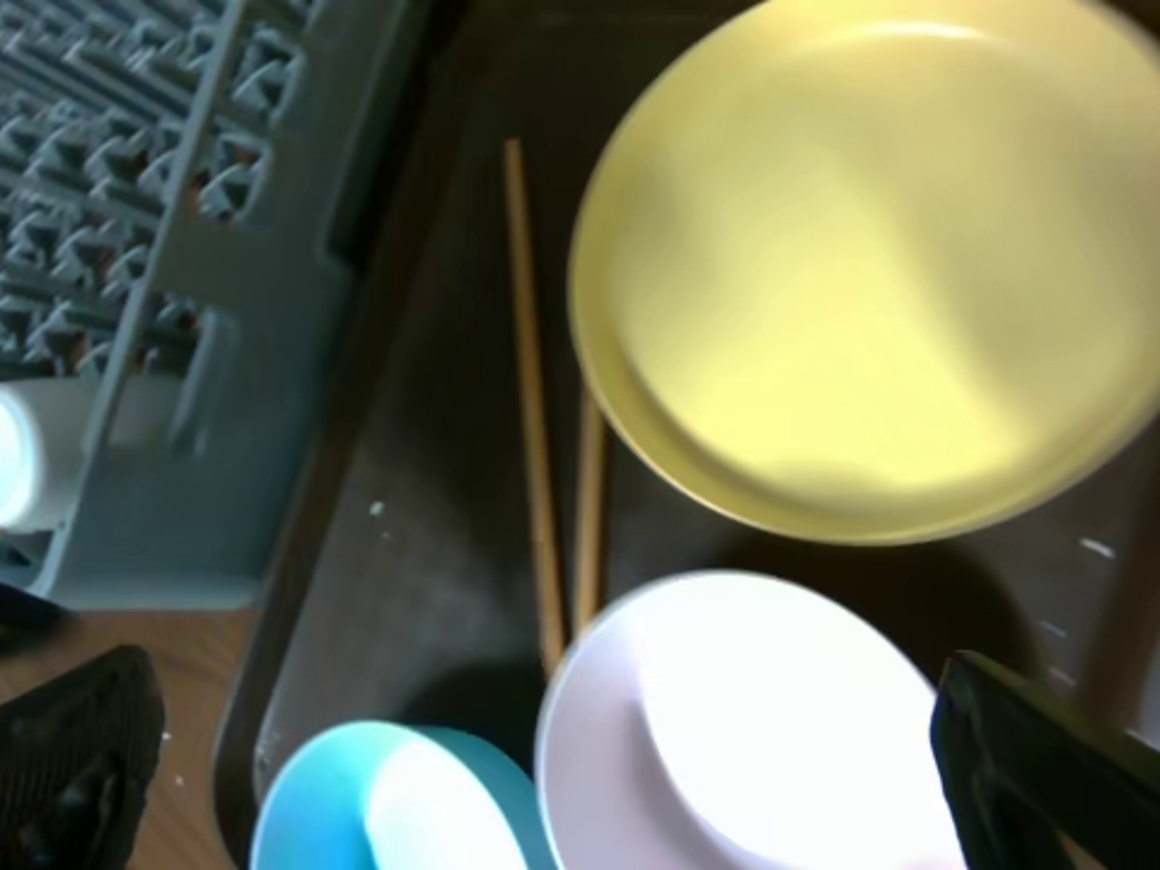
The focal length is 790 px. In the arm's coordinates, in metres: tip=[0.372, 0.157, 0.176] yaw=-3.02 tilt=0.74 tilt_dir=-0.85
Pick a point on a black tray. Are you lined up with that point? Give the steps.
Black tray: pixel (395, 615)
Spot straight below the gripper: (784, 626)
Gap right in the picture ≈ -0.163 m
Gap up in the picture ≈ -0.003 m
Picture right, in the arm's axes = (cos(yaw), sin(yaw)) = (cos(-3.02), sin(-3.02)) = (-0.993, -0.121)
Picture up, in the arm's axes = (-sin(yaw), cos(yaw)) = (0.121, -0.993)
Move = gap right × picture right + gap up × picture up = -0.163 × (-0.993, -0.121) + (-0.003) × (0.121, -0.993) = (0.161, 0.023) m
New position = tip + move = (0.372, 0.157) + (0.161, 0.023) = (0.533, 0.180) m
Length of the move = √(0.161² + 0.023²) = 0.163 m
Lined up (within 0.02 m)? 0.163 ≥ 0.02, so no
